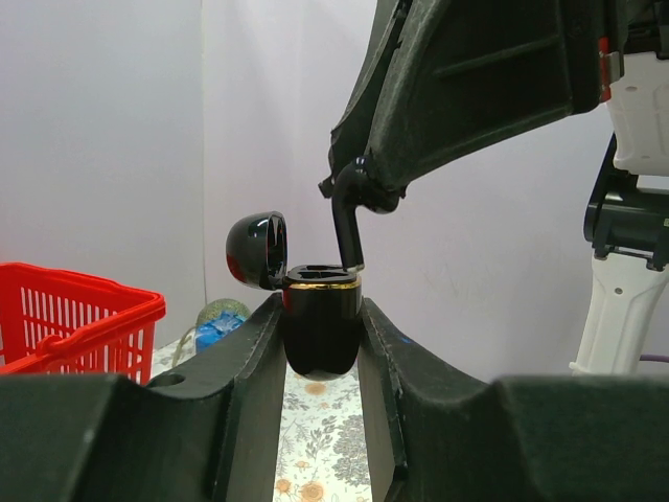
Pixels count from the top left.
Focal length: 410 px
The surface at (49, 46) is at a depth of 627 mm.
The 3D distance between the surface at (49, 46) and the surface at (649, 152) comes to 795 mm.
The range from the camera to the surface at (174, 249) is 922 mm.
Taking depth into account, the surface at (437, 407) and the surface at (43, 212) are 775 mm apart.
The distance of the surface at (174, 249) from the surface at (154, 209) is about 107 mm.
